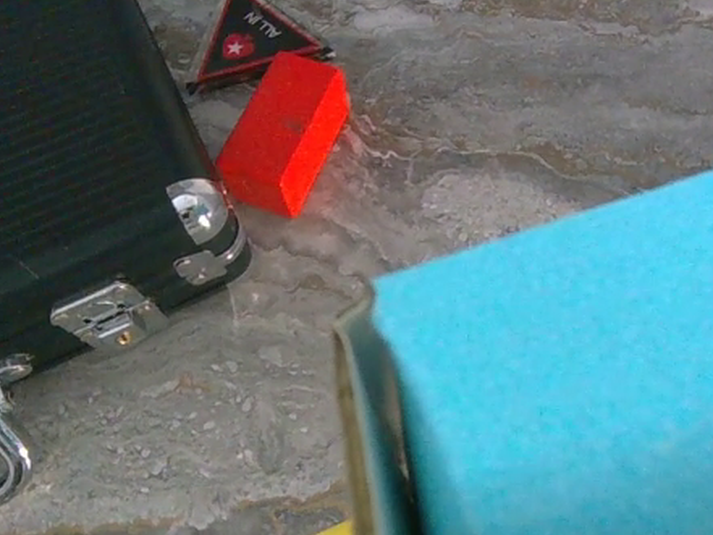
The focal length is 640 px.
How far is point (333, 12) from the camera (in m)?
0.313
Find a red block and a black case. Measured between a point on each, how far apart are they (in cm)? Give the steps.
Red block: pixel (286, 133), depth: about 25.2 cm
Black case: pixel (28, 152), depth: about 20.6 cm
Offset across the image: about 7.6 cm
Depth offset = 25.2 - 20.6 = 4.6 cm
Distance = sqrt(offset across the image^2 + depth offset^2) = sqrt(7.6^2 + 4.6^2) = 8.9 cm
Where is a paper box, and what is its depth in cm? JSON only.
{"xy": [689, 425], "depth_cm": 6.0}
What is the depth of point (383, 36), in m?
0.309
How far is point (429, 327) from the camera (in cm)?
7.0
